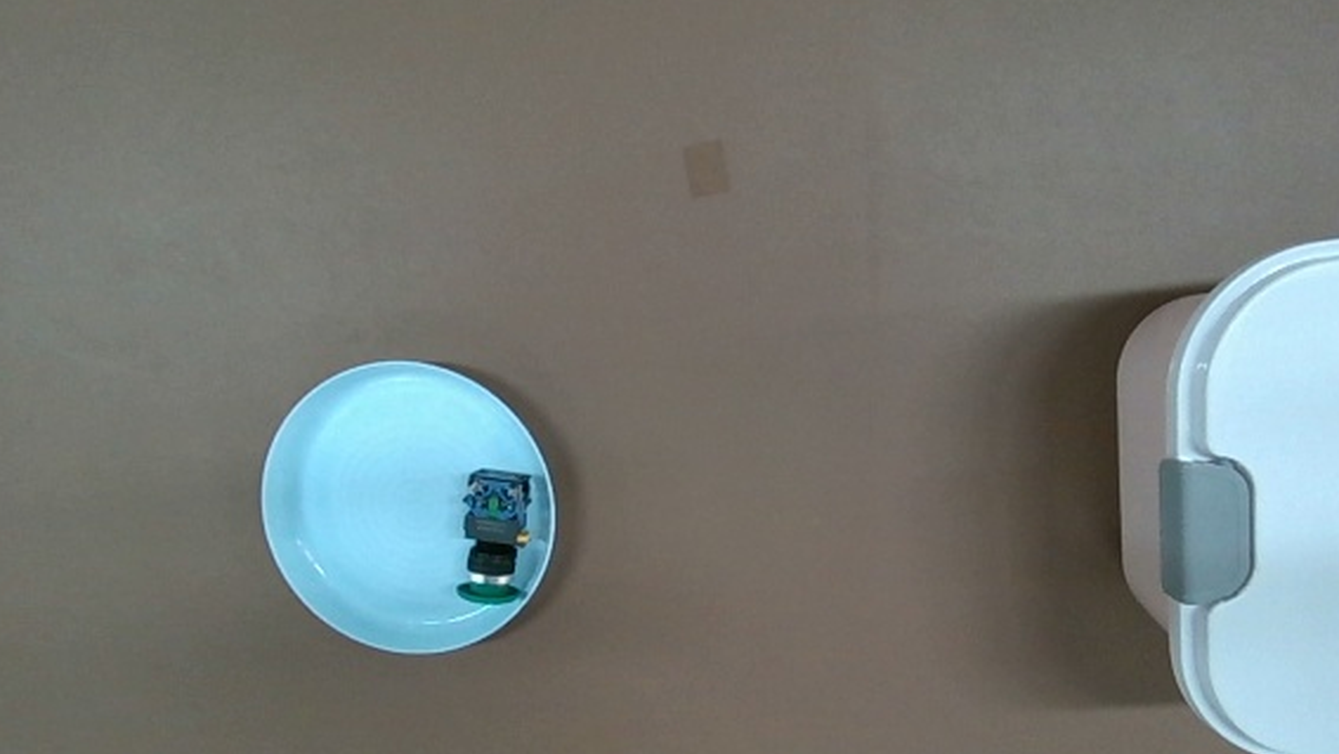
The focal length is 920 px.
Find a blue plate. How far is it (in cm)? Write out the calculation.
Position in the image: (374, 459)
Endpoints: (263, 507), (553, 507)
Size in pixels = 553 − 263 = 290 px
Physical size ≈ 18.4 cm
Distance from the camera = focal length × physical size ÷ size in pixels = 920 × 18.4 ÷ 290 = 58.4 cm
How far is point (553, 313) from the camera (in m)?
0.555
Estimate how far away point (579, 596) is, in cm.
58.3
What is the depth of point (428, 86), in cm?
53.7
